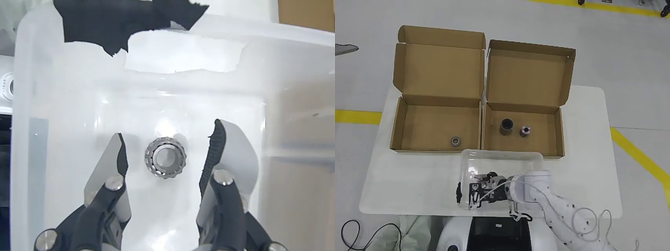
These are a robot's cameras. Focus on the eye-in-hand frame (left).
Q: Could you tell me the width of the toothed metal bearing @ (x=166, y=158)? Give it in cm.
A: My estimate is 3.7cm.
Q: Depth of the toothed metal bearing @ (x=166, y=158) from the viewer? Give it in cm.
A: That's 17.4cm.
